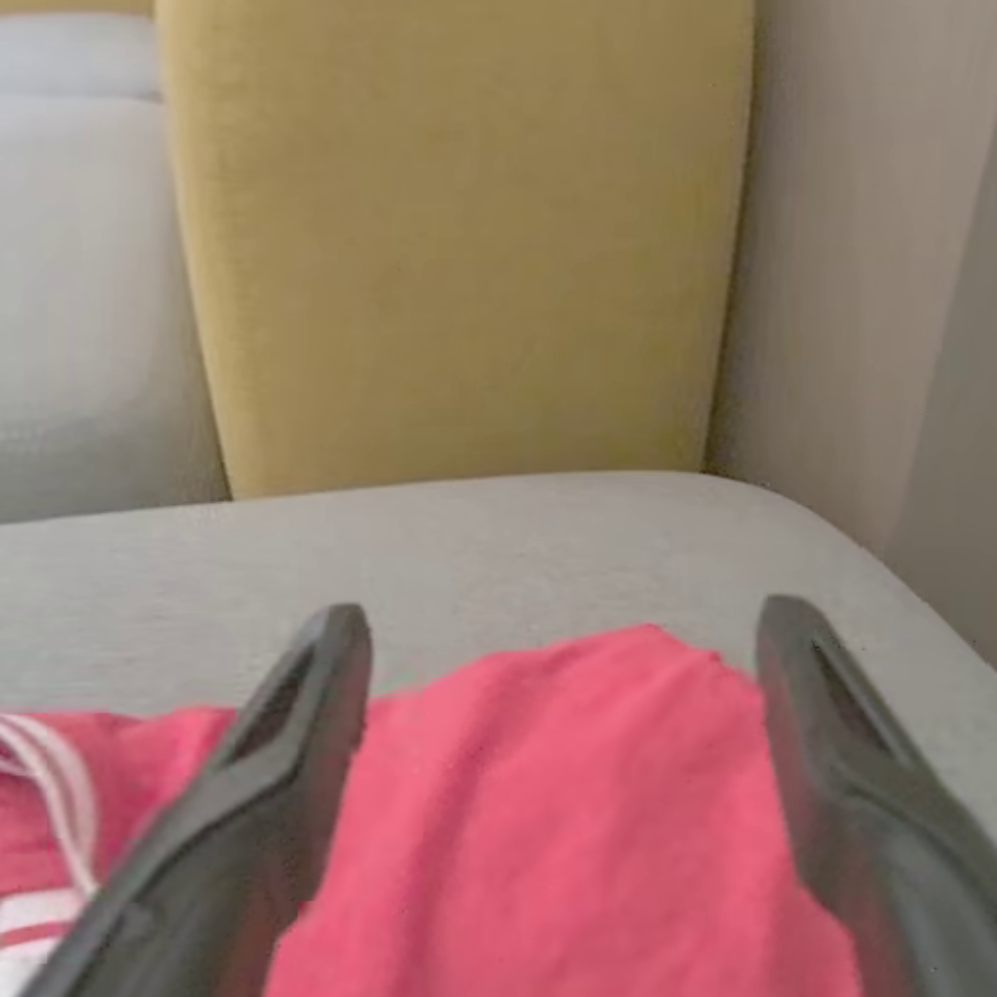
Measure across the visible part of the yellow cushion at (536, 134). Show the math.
Physical span: about 30.1 cm
Edges: (173, 134), (745, 134)
Span in pixels = 745 - 173 = 572 px
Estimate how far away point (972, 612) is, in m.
0.561
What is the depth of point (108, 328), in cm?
66.9
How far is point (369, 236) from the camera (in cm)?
49.5
